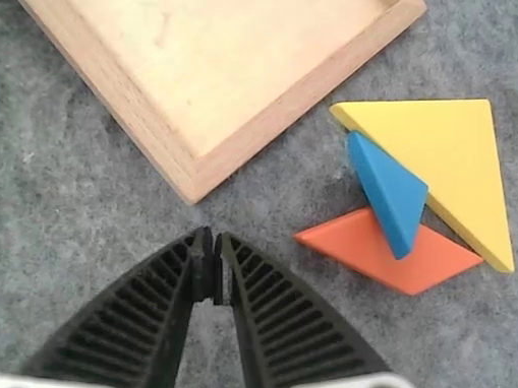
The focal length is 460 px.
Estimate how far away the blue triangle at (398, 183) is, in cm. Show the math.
Physical size ~ 2.0 cm
Opposite edges: (368, 199), (416, 175)
Apparent size = sqrt((416 - 368)**2 + (199 - 175)**2) = 54 px
Depth = focal length * physical size / apparent size = 460 * 2.0 / 54 = 17.0 cm
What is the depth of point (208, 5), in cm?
16.2
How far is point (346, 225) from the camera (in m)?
0.161
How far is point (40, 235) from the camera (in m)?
0.139
